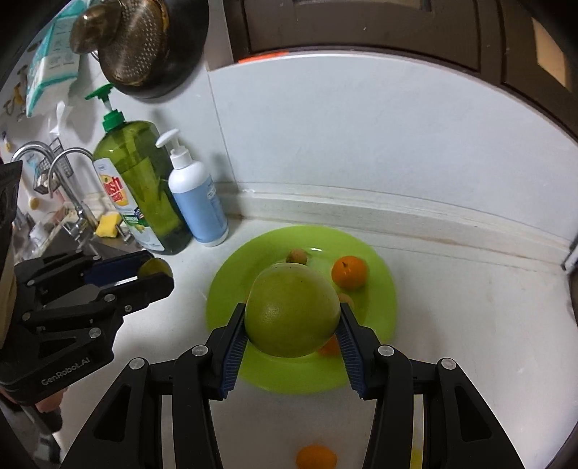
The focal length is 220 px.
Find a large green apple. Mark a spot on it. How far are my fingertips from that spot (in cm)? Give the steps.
Where the fingertips would meet: at (293, 309), depth ≈ 12.9 cm
Large green apple: at (292, 313), depth ≈ 9.1 cm
Forward = object depth − fingertip depth = 9.1 − 12.9 = -3.8 cm
Right of the fingertips ≈ -0.1 cm
Down from the fingertips ≈ -0.9 cm
Straight-line distance = √(forward² + right² + down²) = √((-3.8)² + (-0.1)² + (-0.9)²) = 3.9 cm
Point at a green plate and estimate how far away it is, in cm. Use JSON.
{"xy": [382, 299], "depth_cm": 23.2}
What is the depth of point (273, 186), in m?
0.34
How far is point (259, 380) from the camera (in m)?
0.19
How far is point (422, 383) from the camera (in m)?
0.06
